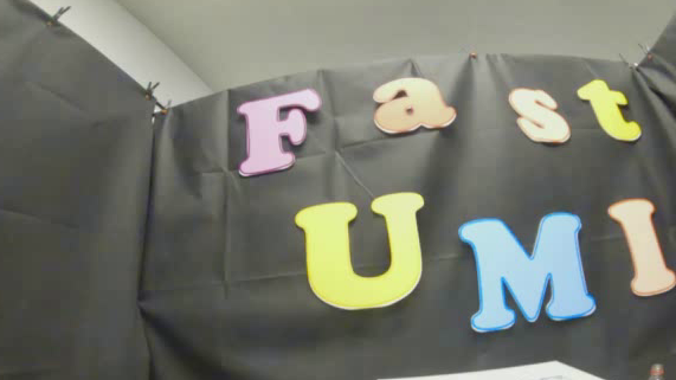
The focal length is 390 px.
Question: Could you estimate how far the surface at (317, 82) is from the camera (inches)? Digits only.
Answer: 54.5

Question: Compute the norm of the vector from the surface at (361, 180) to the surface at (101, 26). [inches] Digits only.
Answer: 80.7

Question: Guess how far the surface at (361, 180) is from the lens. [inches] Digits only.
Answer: 43.8

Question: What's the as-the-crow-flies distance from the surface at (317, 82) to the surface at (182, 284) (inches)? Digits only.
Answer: 37.0

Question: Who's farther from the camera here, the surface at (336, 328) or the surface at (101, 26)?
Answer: surface at (101, 26)

